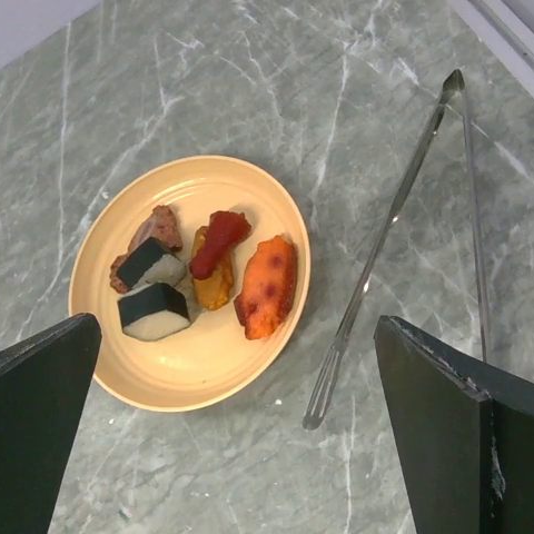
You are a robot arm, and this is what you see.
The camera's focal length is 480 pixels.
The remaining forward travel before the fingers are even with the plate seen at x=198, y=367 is 8.9cm.
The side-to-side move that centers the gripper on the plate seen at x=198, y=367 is 3.7cm left.
